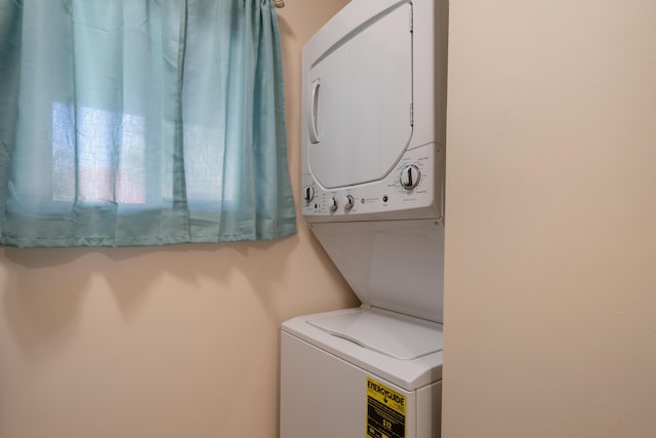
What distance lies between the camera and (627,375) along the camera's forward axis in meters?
0.52

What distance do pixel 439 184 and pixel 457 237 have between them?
0.26 m

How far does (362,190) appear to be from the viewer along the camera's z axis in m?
1.22

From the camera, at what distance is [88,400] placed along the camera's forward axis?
47.9 inches

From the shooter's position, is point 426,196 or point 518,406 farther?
point 426,196

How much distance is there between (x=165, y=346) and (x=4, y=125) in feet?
3.10

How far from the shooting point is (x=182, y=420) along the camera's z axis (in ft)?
4.58

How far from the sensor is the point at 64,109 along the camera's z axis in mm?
1133

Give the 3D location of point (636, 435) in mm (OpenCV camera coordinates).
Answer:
(468, 329, 505)

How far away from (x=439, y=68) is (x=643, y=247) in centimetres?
71

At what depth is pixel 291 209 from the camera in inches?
62.9

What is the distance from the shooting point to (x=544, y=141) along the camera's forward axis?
622 mm

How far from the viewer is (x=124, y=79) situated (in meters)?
1.21

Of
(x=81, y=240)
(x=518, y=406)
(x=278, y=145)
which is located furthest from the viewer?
(x=278, y=145)

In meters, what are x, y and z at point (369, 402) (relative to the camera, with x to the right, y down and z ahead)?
(0.12, 0.55, 0.99)

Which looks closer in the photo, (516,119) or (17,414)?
(516,119)

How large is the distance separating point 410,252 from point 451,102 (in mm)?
602

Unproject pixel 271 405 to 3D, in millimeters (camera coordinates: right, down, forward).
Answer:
(-273, 895, 1595)

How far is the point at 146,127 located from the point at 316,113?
696 millimetres

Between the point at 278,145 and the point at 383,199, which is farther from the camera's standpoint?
the point at 278,145

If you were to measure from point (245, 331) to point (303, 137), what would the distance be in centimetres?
95

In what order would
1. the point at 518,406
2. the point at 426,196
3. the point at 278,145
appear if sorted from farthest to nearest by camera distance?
1. the point at 278,145
2. the point at 426,196
3. the point at 518,406

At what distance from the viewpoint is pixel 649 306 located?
1.64ft
